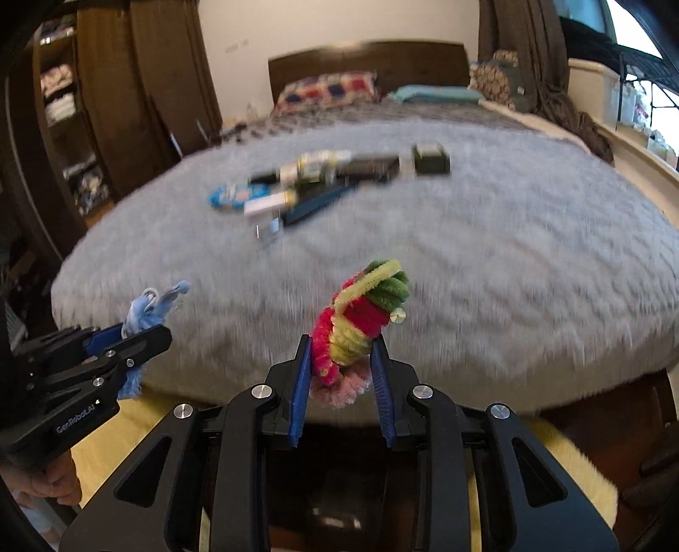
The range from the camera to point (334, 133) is 0.637 m.
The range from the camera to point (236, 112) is 1.776 m.
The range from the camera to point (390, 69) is 1.391 m.
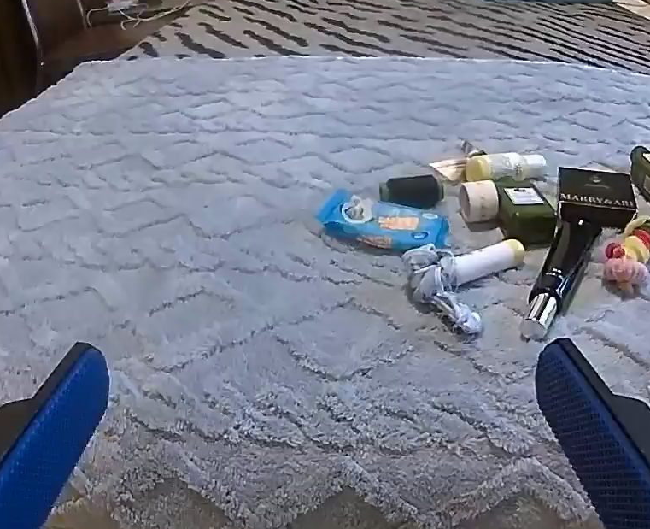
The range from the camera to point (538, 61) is 0.796 m.
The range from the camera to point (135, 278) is 0.374 m.
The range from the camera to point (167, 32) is 1.167 m.
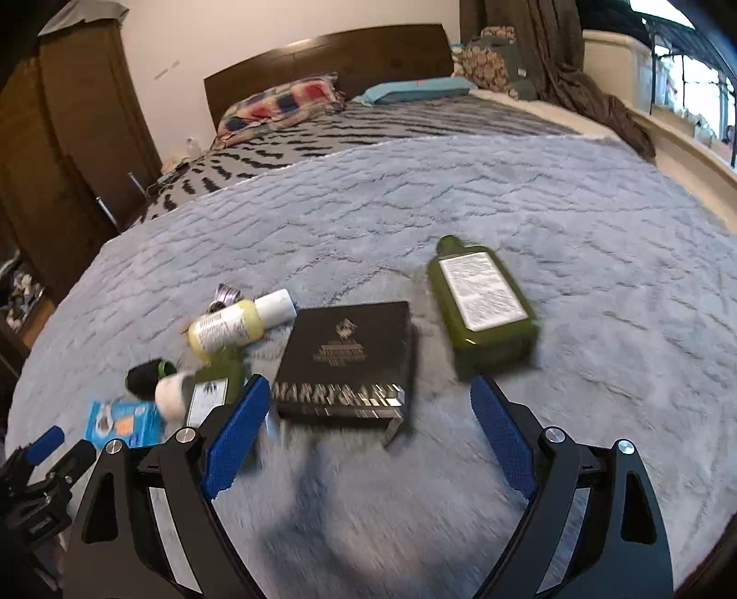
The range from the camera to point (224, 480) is 0.064 m.
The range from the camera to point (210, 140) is 1.412 m.
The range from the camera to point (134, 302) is 0.285 m.
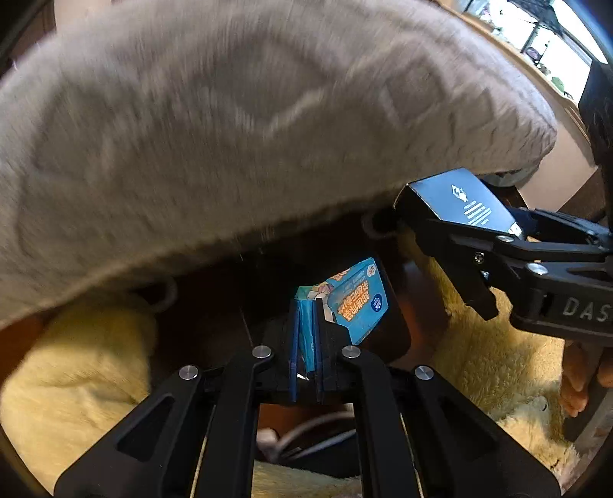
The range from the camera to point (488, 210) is 0.109 m.
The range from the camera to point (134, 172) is 0.088 m.
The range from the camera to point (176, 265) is 0.207 m.
